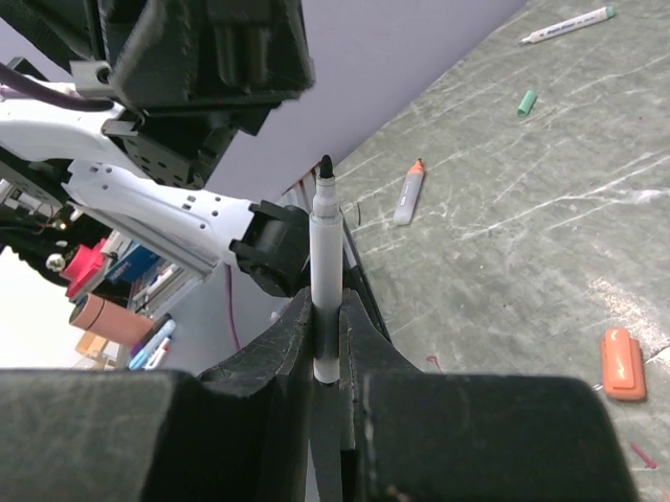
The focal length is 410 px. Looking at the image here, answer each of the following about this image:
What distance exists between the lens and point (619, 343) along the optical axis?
0.924ft

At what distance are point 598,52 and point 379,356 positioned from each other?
0.530 metres

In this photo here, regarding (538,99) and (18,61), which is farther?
(538,99)

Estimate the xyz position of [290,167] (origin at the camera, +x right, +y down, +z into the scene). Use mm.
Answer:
(-93, -144, 731)

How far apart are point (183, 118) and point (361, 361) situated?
220 millimetres

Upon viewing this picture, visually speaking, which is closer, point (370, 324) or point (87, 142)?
point (370, 324)

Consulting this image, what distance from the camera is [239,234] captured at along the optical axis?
0.422 m

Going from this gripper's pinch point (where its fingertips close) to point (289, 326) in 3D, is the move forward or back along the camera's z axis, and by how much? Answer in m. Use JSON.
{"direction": "back", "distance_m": 0.045}

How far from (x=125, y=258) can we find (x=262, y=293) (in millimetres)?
511

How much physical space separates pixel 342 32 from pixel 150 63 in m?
0.582

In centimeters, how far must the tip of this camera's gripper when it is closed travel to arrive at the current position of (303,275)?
30.4

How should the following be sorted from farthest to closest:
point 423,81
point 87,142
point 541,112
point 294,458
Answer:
1. point 423,81
2. point 541,112
3. point 87,142
4. point 294,458

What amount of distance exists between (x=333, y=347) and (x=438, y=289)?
35.4 cm

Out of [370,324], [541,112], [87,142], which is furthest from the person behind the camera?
[541,112]

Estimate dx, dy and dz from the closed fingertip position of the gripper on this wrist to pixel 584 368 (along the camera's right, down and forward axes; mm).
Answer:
(186, 71, 155)

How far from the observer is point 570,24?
0.505 meters

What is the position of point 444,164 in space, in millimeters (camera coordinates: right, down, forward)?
(130, -108, 529)

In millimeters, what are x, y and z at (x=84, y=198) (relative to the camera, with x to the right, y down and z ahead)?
(-265, -52, 418)

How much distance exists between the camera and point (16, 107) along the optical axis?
1.098 ft

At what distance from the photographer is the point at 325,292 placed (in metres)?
0.122

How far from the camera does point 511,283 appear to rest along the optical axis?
1.243 ft

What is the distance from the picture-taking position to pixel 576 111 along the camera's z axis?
437mm

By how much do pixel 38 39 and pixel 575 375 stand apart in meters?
0.396

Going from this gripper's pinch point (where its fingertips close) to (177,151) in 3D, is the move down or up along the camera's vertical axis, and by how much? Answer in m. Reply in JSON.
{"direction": "up", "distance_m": 0.079}

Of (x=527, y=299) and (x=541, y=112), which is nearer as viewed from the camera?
(x=527, y=299)

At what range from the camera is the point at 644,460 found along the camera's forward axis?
256 mm

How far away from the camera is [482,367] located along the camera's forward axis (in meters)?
0.354
